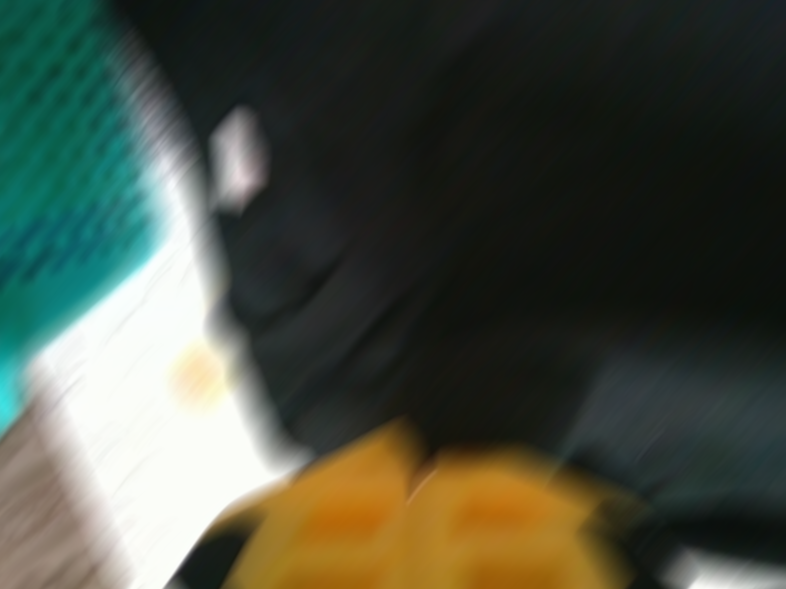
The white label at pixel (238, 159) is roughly 1.5 cm across.
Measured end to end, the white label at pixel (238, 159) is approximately 3.3 cm.
